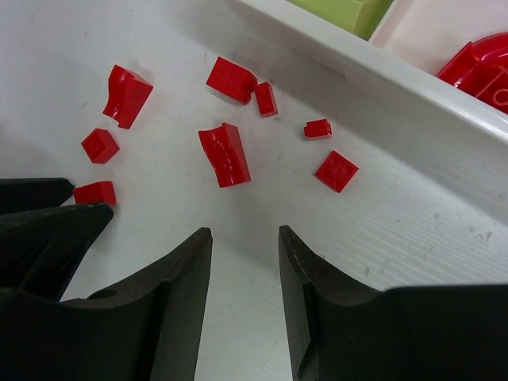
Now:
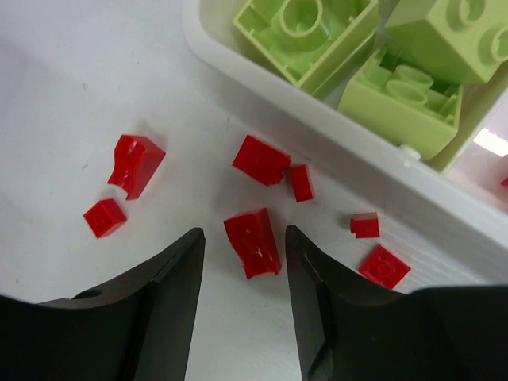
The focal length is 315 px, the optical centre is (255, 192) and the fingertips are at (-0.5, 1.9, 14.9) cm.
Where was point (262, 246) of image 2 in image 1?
[232, 159]
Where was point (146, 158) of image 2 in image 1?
[134, 86]
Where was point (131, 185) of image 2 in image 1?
[122, 115]
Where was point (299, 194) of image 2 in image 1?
[262, 108]
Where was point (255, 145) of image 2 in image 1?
[225, 64]
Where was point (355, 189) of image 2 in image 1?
[312, 104]
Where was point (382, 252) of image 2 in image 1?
[334, 157]
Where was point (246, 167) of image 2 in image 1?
[218, 85]
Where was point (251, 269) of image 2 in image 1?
[223, 179]
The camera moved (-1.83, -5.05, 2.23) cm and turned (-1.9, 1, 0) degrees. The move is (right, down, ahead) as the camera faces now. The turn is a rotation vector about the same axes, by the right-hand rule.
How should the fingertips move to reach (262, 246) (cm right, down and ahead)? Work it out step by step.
Same point in image 1: (232, 159)
Lens distortion: small
Without the rotation = (232, 159) rotated by (1.9, -1, 0) degrees = (226, 148)
Disparity in y = 148 − 246 = -98 px
Pixels from centre = 148 − 192 = -44 px
Depth = (focal length × move down − pixels from centre × move ahead) / disparity = (315 × (-5.05) − (-44) × 2.23) / (-98) = (-1590.75 − (-98.12)) / (-98) = -1492.63 / (-98) = 15.2 cm
Right of the camera = (x − centre x) × depth / focal length = (262 − 255) × 15.2 / 315 = 0.3 cm
Down from the camera = (y − centre y) × depth / focal length = (246 − 192) × 15.2 / 315 = 2.6 cm
Offset = (right, down, depth) − fingertips = (0.3, 2.6, 15.2) − (-0.5, 1.9, 14.9) = (0.8, 0.7, 0.3) cm
Would closing now pinch that exact spot? yes
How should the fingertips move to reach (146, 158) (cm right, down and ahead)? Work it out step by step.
Same point in image 1: (134, 86)
Lens distortion: small
Without the rotation = (134, 86) rotated by (1.9, -1, 0) degrees = (126, 73)
Disparity in y = 73 − 158 = -85 px
Pixels from centre = 73 − 192 = -119 px
Depth = (focal length × move down − pixels from centre × move ahead) / disparity = (315 × (-5.05) − (-119) × 2.23) / (-85) = (-1590.75 − (-265.37)) / (-85) = -1325.38 / (-85) = 15.6 cm
Right of the camera = (x − centre x) × depth / focal length = (146 − 255) × 15.6 / 315 = -5.4 cm
Down from the camera = (y − centre y) × depth / focal length = (158 − 192) × 15.6 / 315 = -1.7 cm
Offset = (right, down, depth) − fingertips = (-5.4, -1.7, 15.6) − (-0.5, 1.9, 14.9) = (-4.9, -3.6, 0.7) cm
Would closing now pinch that exact spot? no
